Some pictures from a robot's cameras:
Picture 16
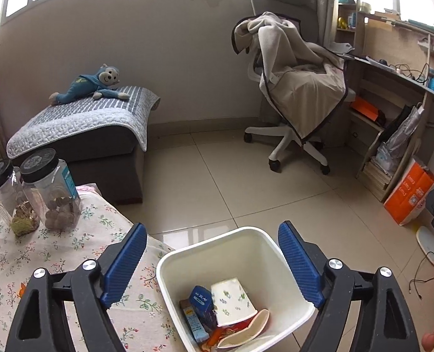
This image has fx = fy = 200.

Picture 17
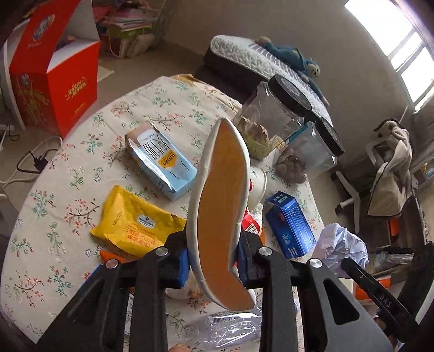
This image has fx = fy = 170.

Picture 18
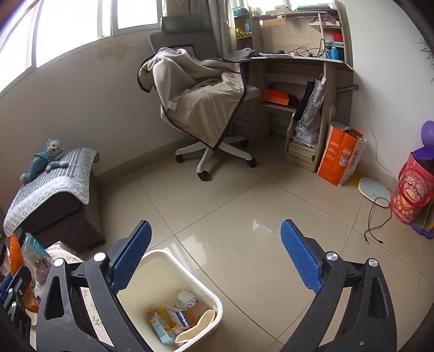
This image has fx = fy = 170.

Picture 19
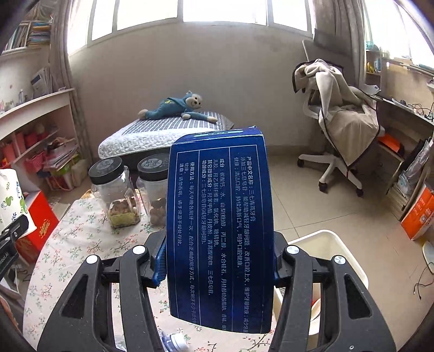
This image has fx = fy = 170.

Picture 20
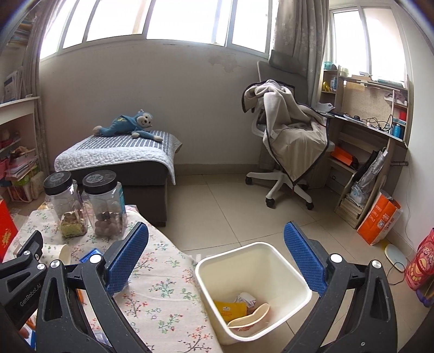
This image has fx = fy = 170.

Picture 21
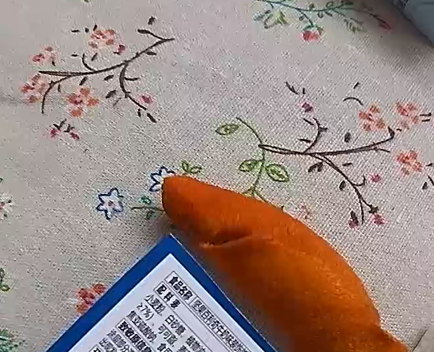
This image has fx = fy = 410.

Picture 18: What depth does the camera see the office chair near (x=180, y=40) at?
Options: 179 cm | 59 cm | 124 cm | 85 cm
85 cm
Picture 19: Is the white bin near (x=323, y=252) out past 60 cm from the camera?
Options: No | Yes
No
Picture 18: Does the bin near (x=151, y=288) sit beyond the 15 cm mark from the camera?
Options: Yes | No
Yes
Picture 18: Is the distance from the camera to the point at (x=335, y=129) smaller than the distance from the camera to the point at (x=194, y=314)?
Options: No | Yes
No
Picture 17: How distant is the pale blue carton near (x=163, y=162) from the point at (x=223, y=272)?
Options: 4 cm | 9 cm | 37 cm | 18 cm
18 cm
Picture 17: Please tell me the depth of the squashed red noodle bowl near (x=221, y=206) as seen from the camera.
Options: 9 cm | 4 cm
9 cm
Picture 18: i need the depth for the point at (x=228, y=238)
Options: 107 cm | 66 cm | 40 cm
66 cm
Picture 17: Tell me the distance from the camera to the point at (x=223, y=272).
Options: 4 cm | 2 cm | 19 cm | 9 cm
9 cm
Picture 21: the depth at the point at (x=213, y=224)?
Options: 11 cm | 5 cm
11 cm
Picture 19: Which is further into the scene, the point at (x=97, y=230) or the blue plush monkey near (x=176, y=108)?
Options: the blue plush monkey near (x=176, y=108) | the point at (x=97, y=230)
the blue plush monkey near (x=176, y=108)
